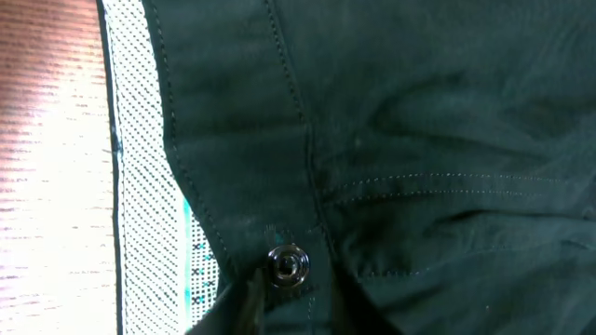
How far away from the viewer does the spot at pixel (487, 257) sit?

14.8 centimetres.

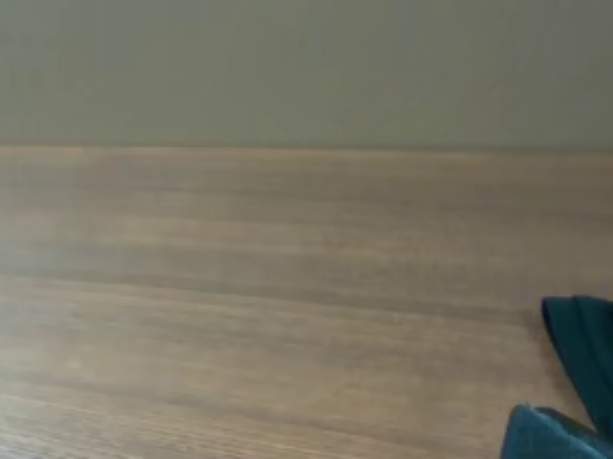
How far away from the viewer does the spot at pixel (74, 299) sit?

45.3 centimetres.

